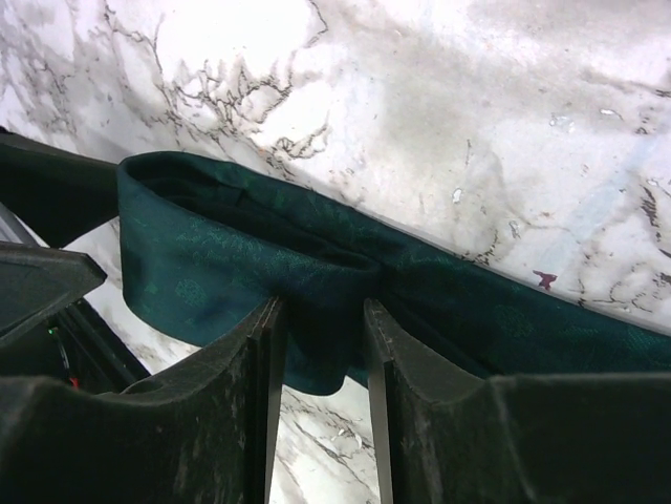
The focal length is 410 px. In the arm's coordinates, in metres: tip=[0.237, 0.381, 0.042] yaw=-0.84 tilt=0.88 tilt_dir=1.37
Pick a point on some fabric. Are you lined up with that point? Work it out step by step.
Fabric: at (220, 236)
Going straight down, the gripper lands at: (322, 308)
Error right in the image ≈ -0.033 m
Error up in the image ≈ 0.026 m
Image right, in the arm's axes = (cos(yaw), sin(yaw)) = (cos(-0.84), sin(-0.84)) = (0.667, -0.745)
Image up, in the arm's axes = (-sin(yaw), cos(yaw)) = (0.745, 0.667)
Move = error right × image right + error up × image up = -0.033 × (0.667, -0.745) + 0.026 × (0.745, 0.667) = (-0.003, 0.042) m
Target = tip + move = (0.237, 0.381) + (-0.003, 0.042) = (0.234, 0.423) m
Distance to move = √((-0.003)² + 0.042²) = 0.042 m
Lined up (within 0.02 m)? 0.042 ≥ 0.02, so no
